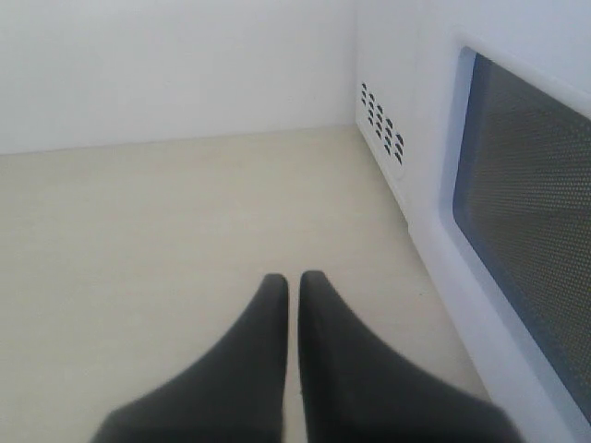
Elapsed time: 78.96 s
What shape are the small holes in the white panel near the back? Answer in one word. Oval
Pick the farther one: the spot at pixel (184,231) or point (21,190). Point (21,190).
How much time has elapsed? The elapsed time is 78.96 s.
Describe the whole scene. A bare beige surface stretches back to a plain white wall. On the right is a white structure with a dark, finely textured panel set into it and a group of small holes farther back. Two dark, blurry gripper fingers point up from the bottom edge of the photo.
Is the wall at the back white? Yes, the wall at the back is white.
